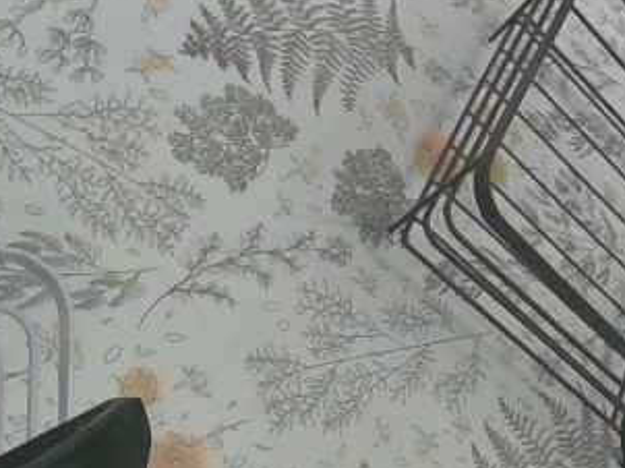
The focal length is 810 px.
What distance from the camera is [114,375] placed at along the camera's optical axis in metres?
0.374

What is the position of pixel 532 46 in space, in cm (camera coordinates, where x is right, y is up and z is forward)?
(15.3, 12.9, 56.4)

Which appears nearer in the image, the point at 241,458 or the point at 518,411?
the point at 241,458

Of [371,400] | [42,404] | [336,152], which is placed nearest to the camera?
[42,404]

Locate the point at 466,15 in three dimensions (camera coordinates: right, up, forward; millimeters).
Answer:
(105, 147, 559)

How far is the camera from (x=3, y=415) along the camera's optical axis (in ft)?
1.128

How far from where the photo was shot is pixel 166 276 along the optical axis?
15.79 inches

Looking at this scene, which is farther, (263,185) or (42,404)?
(263,185)

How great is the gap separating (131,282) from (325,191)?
0.126 m

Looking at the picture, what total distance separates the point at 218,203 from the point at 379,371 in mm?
126

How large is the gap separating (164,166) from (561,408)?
29.1 cm

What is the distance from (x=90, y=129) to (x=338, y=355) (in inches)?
6.61

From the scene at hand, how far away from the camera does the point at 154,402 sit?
380 millimetres

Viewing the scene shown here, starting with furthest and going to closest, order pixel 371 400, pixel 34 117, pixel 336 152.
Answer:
pixel 336 152
pixel 371 400
pixel 34 117

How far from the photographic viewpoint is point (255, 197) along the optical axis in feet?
1.436

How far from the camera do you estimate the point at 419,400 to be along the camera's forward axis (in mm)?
455

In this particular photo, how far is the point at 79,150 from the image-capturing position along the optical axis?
398 millimetres

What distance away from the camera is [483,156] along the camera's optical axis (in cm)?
37.1

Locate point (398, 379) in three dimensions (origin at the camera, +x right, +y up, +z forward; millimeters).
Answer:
(49, -82, 451)

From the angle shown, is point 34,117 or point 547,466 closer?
point 34,117

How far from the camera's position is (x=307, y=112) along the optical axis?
18.51 inches

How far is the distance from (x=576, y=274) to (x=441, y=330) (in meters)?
0.132

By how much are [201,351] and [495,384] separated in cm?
19.1
